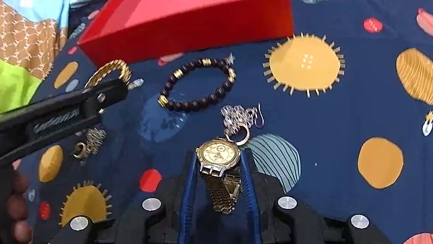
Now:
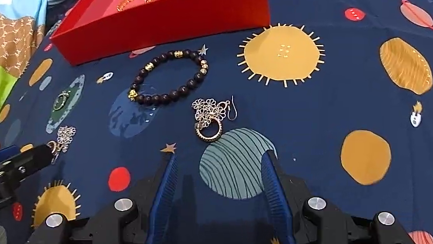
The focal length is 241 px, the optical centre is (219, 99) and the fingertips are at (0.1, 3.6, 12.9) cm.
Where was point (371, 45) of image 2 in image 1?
[389, 56]
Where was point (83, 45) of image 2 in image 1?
[111, 51]
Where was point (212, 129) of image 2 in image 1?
[240, 135]
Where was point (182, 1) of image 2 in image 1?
[208, 10]
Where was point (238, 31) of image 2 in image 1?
[263, 40]
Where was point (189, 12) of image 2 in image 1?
[217, 22]
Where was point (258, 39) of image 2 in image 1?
[283, 49]
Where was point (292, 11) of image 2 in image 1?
[314, 21]
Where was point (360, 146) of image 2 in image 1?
[376, 152]
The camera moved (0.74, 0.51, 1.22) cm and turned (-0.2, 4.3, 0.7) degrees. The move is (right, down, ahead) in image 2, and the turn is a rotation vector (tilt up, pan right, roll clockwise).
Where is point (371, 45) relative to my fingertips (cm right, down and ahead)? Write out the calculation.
In image 1: (389, 56)
Lens distortion: significant, but it mostly cancels in the depth
Corrected for the turn = (389, 56) rotated by (0.2, -4.3, -0.7) degrees = (363, 55)
Parallax in y = 55 − 45 = 10 px
Pixels from centre = 55 − 99 = -44 px
Depth = (focal length × move down − pixels from centre × move ahead) / parallax = (241 × 0.51 − (-44) × 1.22) / 10 = (122.91 − (-53.68)) / 10 = 176.59 / 10 = 17.7 cm
Right of the camera ≈ 13.4 cm
Down from the camera ≈ -4.8 cm
Offset = (right, down, depth) − fingertips = (13.4, -4.8, 17.7) − (0.1, 3.6, 12.9) = (13.3, -8.4, 4.8) cm
Between the fingers? no
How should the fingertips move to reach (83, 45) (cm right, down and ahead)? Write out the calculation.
In image 1: (111, 51)
Lens distortion: too large to triangulate
Depth by eye ≈ 23.1 cm
Right of the camera ≈ -15.0 cm
Down from the camera ≈ -5.9 cm
Offset = (right, down, depth) − fingertips = (-15.0, -5.9, 23.1) − (0.1, 3.6, 12.9) = (-15.1, -9.5, 10.2) cm
Between the fingers? no
